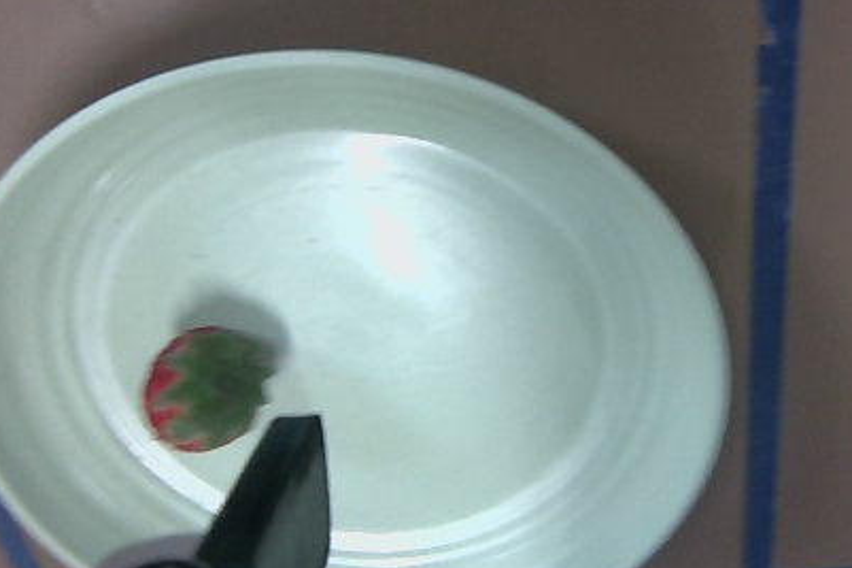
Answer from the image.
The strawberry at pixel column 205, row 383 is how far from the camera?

Estimated at 0.248m.

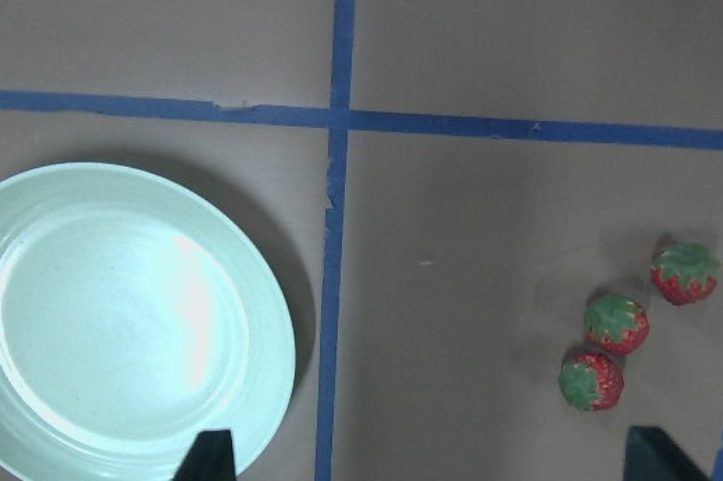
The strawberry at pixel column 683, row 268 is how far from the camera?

Estimated at 0.324m.

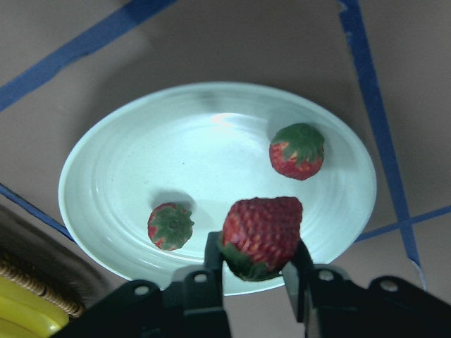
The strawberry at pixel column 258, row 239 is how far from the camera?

Estimated at 0.129m.

